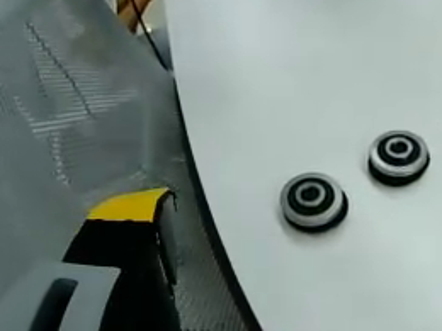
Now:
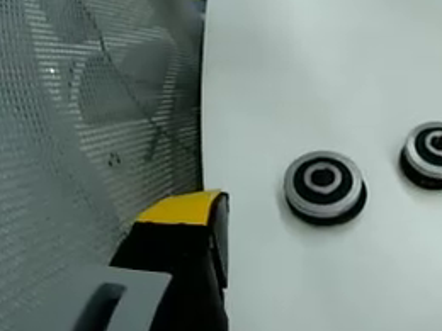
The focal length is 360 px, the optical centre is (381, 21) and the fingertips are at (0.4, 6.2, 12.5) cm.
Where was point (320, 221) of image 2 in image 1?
[314, 229]
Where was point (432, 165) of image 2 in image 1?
[395, 166]
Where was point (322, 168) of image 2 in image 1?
[308, 187]
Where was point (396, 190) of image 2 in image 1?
[370, 193]
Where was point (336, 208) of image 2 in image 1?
[325, 217]
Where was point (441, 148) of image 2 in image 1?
[399, 151]
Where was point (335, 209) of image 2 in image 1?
[325, 218]
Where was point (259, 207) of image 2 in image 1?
[262, 225]
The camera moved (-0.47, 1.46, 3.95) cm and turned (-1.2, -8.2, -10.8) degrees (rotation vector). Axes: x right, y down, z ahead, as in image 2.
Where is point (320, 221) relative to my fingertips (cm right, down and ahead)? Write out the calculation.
Same point in image 1: (314, 229)
Lens distortion: too large to triangulate
Estimated depth ~ 16.2 cm
Right of the camera ~ -3.1 cm
Down from the camera ~ 10.3 cm
From the fingertips = (right, down, depth) - fingertips = (-3.1, 10.3, 16.2) - (0.4, 6.2, 12.5) = (-3.5, 4.1, 3.7) cm
If I closed now, would that point be between the fingertips? no
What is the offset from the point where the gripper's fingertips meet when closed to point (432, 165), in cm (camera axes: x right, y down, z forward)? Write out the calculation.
Same point in image 1: (395, 166)
Lens distortion: too large to triangulate
Estimated depth ~ 19.0 cm
Right of the camera ~ 2.9 cm
Down from the camera ~ 8.1 cm
From the fingertips = (right, down, depth) - fingertips = (2.9, 8.1, 19.0) - (0.4, 6.2, 12.5) = (2.5, 1.9, 6.5) cm
If I closed now, would that point be between the fingertips? no
